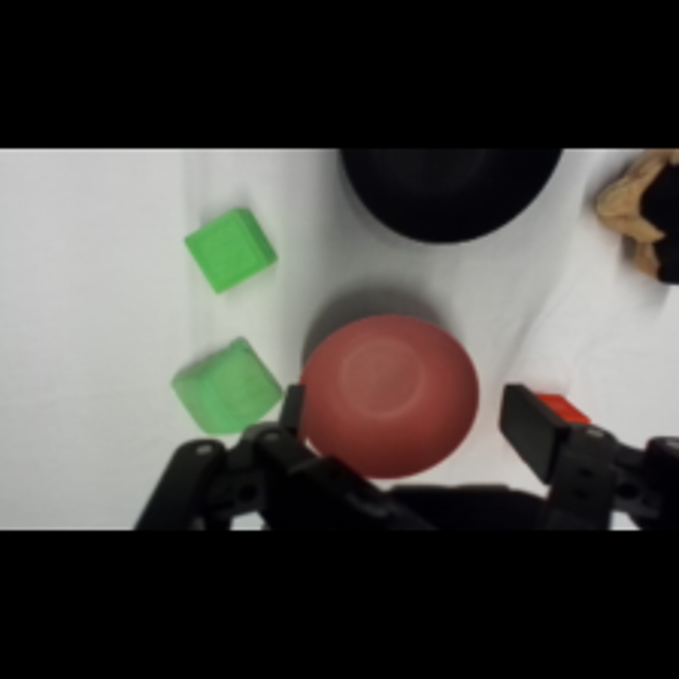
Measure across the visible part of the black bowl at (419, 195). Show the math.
Physical size ≈ 14.2 cm
Edges: (359, 195), (538, 195)
Apparent size = 538 - 359 = 179 px
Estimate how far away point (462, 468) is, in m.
0.438
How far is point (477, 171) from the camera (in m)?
0.340
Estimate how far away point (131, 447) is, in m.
0.437
